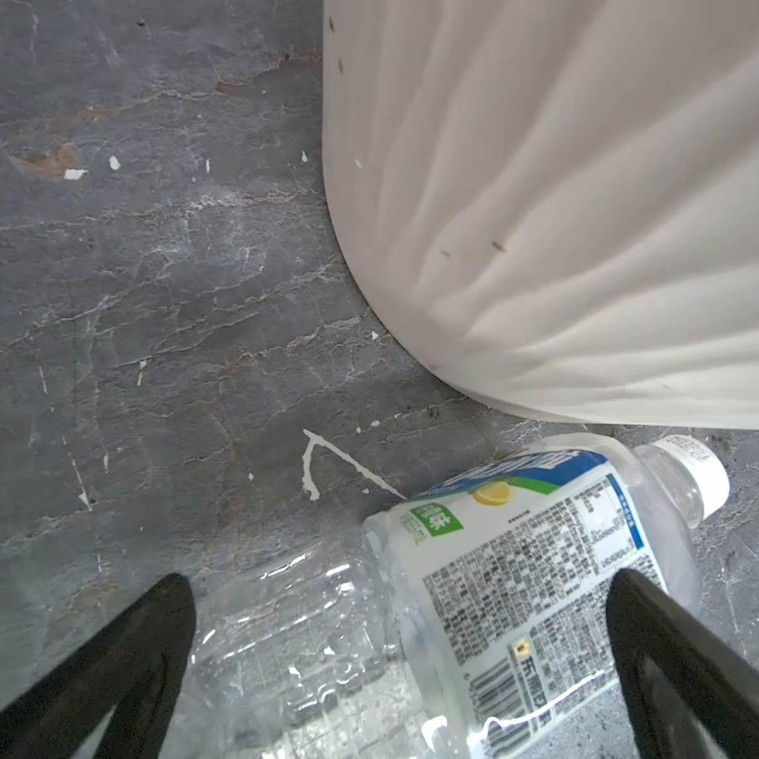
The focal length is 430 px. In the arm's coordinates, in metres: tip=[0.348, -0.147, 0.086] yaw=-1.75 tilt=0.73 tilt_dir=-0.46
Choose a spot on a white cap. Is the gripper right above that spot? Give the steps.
White cap: pixel (709, 474)
Where the gripper would land: (351, 547)
Error right in the image ≈ 0.124 m
Error up in the image ≈ 0.024 m
Image right, in the arm's axes = (cos(yaw), sin(yaw)) = (cos(-1.75), sin(-1.75)) = (-0.178, -0.984)
Image up, in the arm's axes = (-sin(yaw), cos(yaw)) = (0.984, -0.178)
Move = error right × image right + error up × image up = 0.124 × (-0.178, -0.984) + 0.024 × (0.984, -0.178) = (0.002, -0.126) m
Goal = tip + move = (0.348, -0.147) + (0.002, -0.126) = (0.350, -0.273) m
Length of the move = √(0.002² + (-0.126)²) = 0.126 m
Lined up (within 0.02 m)? 0.126 ≥ 0.02, so no
